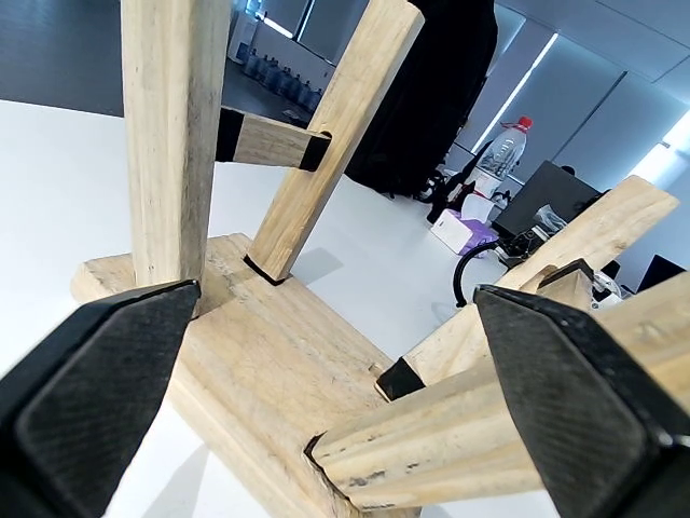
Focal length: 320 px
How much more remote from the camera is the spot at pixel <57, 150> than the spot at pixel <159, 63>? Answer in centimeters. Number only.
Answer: 17.8
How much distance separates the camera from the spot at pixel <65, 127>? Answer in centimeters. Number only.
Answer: 33.0
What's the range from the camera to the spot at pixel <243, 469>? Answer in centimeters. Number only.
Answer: 16.5
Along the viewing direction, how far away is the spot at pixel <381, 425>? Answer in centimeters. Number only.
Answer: 14.5
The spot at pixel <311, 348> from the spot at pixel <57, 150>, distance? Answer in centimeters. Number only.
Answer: 29.8
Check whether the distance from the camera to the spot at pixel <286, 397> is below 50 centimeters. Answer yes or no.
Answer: yes
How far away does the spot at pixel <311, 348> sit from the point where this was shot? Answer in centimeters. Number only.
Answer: 23.9
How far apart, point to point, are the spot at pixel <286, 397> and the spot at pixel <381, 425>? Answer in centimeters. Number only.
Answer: 7.0
